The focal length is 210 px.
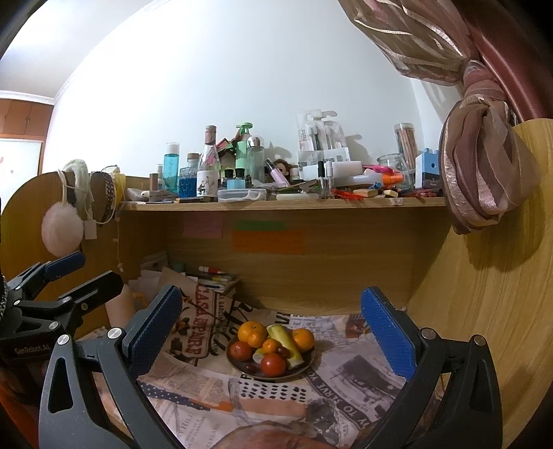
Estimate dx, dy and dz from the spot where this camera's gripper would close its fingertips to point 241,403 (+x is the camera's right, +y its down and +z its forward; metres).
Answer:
(-0.051, 0.262, 0.144)

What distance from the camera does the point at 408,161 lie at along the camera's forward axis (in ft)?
1.29

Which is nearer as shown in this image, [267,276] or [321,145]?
[321,145]

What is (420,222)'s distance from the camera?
1.458 ft

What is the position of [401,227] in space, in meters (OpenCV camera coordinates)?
(0.342, -0.005, 0.485)

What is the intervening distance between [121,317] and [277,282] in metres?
0.44

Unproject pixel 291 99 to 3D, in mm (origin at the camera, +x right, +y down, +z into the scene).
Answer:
(59, -374, 536)

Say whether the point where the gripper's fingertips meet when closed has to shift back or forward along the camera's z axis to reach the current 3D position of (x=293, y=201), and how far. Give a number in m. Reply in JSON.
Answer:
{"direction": "forward", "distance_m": 0.213}

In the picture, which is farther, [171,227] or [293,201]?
[171,227]

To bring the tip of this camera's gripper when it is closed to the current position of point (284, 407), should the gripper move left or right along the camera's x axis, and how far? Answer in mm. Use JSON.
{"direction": "right", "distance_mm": 23}

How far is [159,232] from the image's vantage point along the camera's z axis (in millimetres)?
656

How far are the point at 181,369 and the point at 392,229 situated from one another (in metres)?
0.60

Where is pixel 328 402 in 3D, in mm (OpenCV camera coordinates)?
(99, 298, 265)

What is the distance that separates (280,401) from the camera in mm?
279

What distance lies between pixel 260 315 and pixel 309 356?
0.21 m

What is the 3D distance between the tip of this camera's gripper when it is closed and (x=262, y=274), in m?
0.49

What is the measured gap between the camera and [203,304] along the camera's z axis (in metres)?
0.52

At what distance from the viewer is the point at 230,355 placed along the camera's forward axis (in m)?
0.39

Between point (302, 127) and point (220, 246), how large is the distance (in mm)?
407

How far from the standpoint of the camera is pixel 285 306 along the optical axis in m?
0.60

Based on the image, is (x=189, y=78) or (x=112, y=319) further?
(x=189, y=78)

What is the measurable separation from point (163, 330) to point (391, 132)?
63.2cm

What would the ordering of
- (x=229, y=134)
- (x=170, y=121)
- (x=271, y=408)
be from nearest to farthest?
(x=271, y=408) → (x=229, y=134) → (x=170, y=121)

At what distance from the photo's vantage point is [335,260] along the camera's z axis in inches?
21.52

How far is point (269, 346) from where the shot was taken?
373mm

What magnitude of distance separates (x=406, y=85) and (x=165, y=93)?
851 millimetres

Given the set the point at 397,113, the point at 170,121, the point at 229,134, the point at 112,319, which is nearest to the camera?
the point at 112,319
